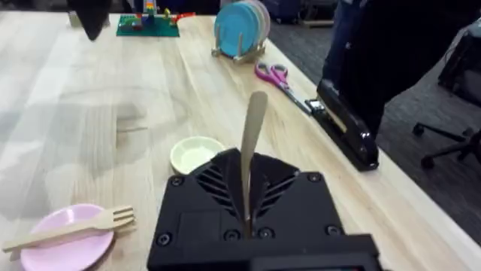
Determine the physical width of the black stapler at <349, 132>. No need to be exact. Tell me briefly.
The black stapler at <349, 132> is approximately 6 centimeters in width.

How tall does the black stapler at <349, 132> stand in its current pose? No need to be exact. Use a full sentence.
In this pose, the height of the black stapler at <349, 132> is 6 centimeters.

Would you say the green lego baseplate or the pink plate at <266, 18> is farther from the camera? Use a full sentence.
Of the green lego baseplate and the pink plate at <266, 18>, the one farther from the camera is the green lego baseplate.

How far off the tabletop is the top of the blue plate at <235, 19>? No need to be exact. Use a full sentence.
Measured up from the tabletop, the highest point of the blue plate at <235, 19> is at 11 centimeters.

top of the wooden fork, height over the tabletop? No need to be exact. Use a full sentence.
Measured up from the tabletop, the highest point of the wooden fork is at 2 centimeters.

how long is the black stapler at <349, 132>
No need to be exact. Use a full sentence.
The real-world length of the black stapler at <349, 132> comes to approximately 16 centimeters.

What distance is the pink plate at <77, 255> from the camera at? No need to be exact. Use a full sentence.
The distance from the camera to the pink plate at <77, 255> is 26 centimeters.

